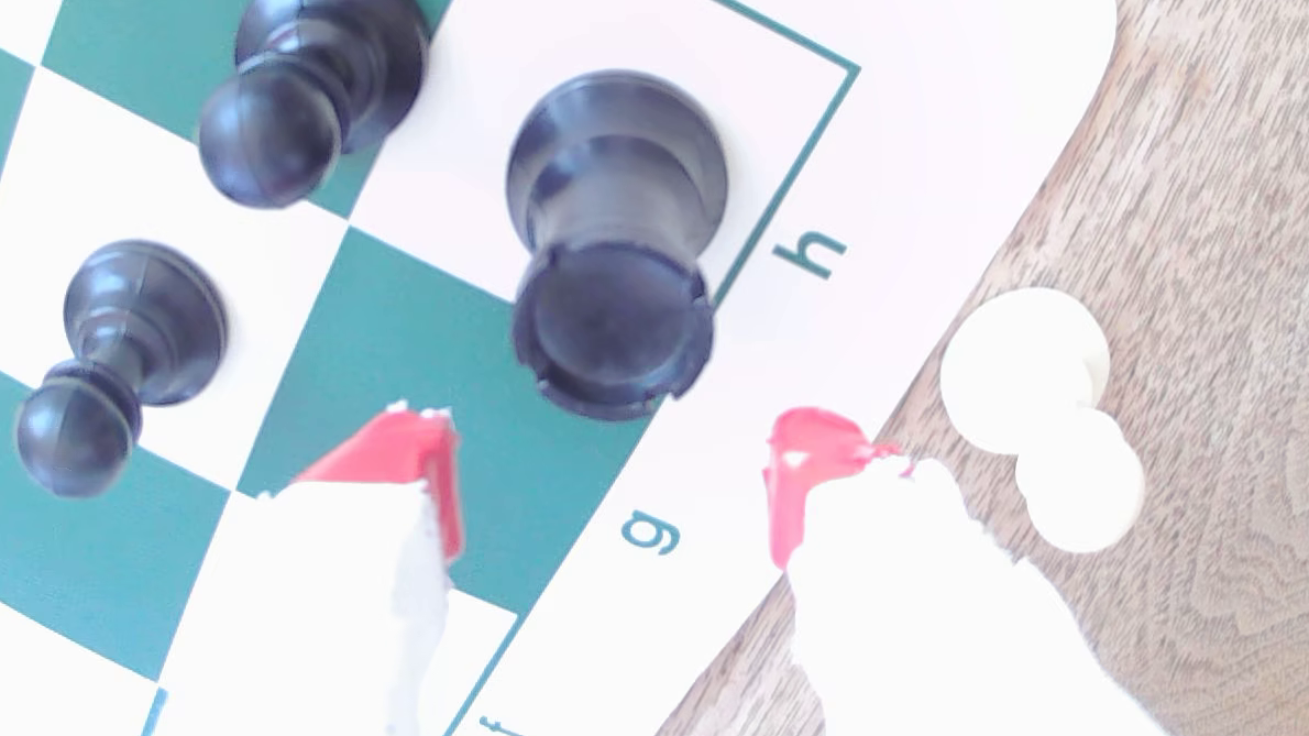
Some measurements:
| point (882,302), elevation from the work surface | 0.0 centimeters |
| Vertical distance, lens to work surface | 12.6 centimeters |
